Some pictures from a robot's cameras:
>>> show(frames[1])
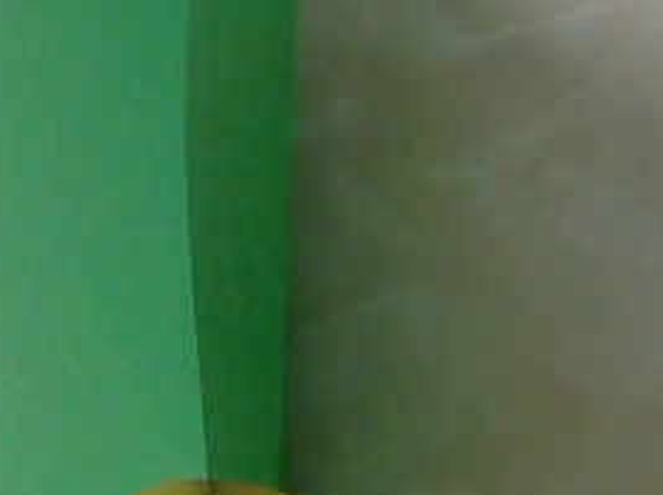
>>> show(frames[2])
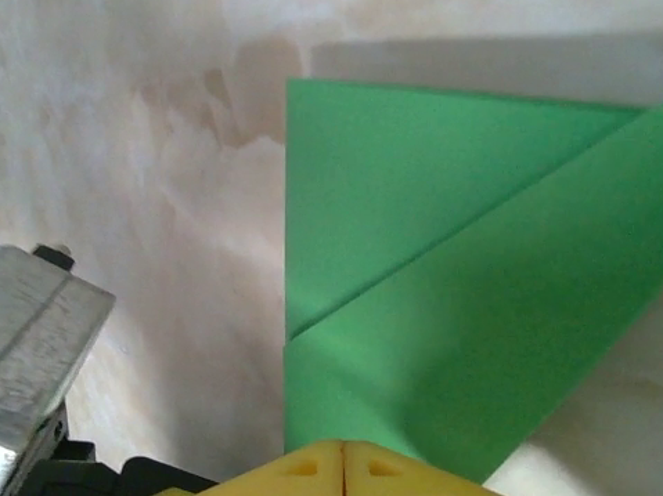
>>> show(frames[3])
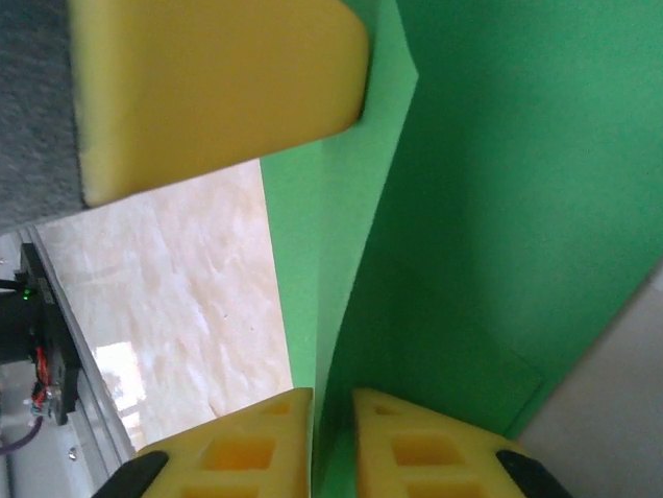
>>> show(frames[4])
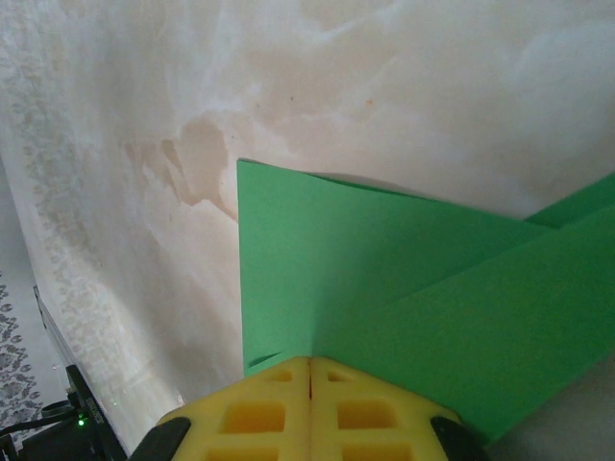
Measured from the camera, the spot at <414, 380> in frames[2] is 11.2cm away.
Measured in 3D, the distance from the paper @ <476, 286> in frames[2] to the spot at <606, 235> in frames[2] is 2.5cm.
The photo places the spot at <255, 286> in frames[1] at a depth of 12.2cm.
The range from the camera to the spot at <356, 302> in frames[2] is 12.0cm.
